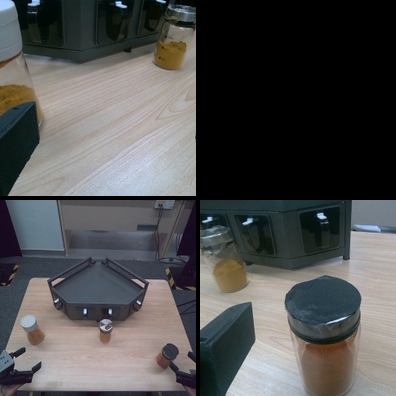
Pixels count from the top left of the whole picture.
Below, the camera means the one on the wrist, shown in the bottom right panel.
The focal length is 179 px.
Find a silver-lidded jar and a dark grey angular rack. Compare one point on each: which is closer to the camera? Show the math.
Silver-lidded jar: pixel (225, 259), depth ≈ 28.9 cm
Dark grey angular rack: pixel (276, 228), depth ≈ 32.5 cm
Comparison: 28.9 < 32.5
Answer: silver-lidded jar
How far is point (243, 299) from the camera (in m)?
0.30
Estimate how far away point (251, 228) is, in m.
0.33
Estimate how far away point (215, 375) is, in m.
0.06
